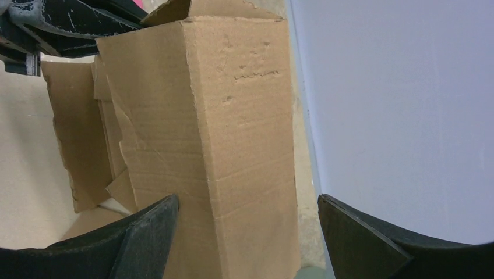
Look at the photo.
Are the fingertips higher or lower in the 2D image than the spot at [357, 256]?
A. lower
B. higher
B
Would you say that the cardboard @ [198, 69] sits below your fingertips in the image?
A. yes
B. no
B
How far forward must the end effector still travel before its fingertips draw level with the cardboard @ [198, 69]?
0.020m
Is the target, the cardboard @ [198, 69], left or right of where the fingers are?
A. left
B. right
A
